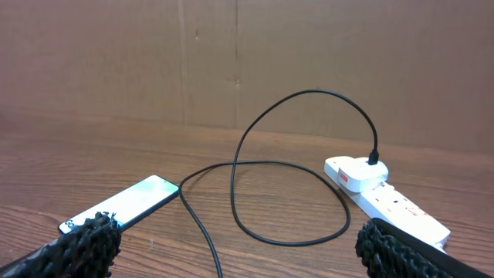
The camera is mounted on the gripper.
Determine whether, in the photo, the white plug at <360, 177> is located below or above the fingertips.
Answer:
Above
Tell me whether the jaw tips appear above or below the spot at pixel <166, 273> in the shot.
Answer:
Above
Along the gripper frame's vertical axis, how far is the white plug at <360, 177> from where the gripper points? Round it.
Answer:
Down: 5 inches
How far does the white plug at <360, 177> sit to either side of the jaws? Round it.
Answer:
Right: 7 inches
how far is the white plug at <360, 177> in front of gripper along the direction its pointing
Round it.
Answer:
9 inches
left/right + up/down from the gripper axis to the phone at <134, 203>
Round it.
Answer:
Left: 7 inches and down: 7 inches
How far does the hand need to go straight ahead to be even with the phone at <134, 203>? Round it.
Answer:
9 inches
